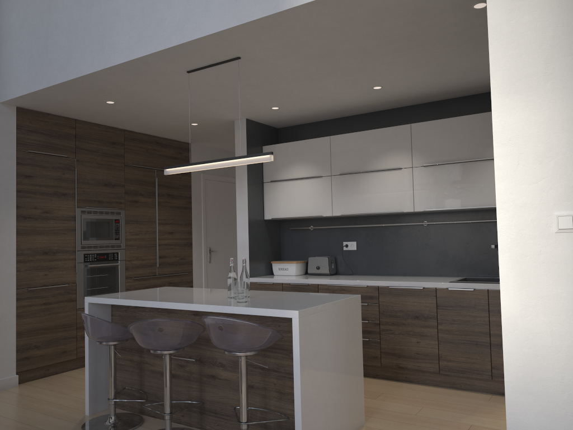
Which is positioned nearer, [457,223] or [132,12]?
[132,12]

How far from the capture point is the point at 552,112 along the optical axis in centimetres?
202

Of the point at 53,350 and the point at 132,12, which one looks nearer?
the point at 132,12

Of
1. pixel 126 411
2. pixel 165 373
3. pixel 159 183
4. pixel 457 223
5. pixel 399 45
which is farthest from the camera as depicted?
pixel 159 183

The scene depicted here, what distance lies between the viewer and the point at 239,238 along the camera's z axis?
16.9 feet

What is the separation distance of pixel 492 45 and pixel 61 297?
431cm

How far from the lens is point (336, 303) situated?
3012 millimetres

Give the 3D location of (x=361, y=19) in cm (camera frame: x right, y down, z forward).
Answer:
(44, -114, 289)

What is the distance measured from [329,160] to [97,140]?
7.99 feet

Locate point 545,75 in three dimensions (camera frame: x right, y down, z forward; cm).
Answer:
(106, -57, 204)

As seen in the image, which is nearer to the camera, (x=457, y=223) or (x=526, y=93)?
(x=526, y=93)

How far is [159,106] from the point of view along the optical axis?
4611 mm

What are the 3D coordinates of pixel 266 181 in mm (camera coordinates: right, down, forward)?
(-220, -364, 5338)

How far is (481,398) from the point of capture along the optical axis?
373 centimetres

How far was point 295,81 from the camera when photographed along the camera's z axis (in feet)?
13.1

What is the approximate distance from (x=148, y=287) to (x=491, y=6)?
183 inches

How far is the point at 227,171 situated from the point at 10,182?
3.05 meters

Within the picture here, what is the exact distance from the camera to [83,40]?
3.74 m

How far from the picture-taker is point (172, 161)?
609 cm

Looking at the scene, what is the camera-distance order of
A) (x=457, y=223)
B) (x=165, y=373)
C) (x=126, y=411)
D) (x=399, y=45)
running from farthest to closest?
(x=457, y=223) → (x=126, y=411) → (x=399, y=45) → (x=165, y=373)

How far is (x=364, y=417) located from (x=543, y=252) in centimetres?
180

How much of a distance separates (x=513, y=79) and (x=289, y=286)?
3129 mm

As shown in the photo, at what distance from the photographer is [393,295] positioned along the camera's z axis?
424 cm
